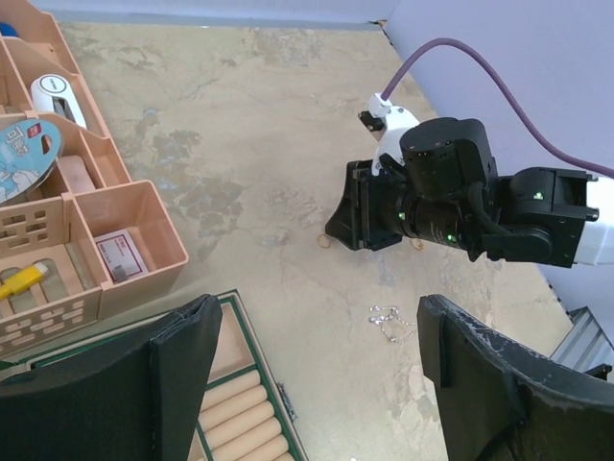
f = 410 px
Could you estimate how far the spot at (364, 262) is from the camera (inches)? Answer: 22.0 inches or so.
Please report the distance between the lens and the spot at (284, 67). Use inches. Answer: That's 26.2 inches.
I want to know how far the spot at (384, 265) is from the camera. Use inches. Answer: Its depth is about 22.6 inches.
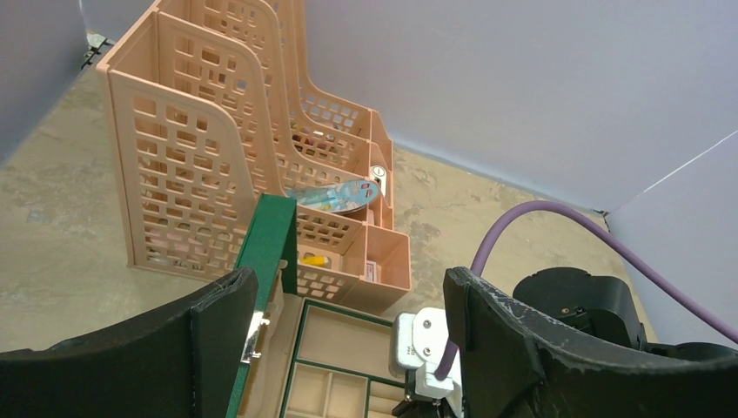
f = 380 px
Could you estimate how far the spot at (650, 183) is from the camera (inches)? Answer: 34.8 inches or so.
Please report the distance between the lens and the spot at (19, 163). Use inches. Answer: That's 17.3 inches.
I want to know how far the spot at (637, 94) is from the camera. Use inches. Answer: Its depth is about 26.9 inches.
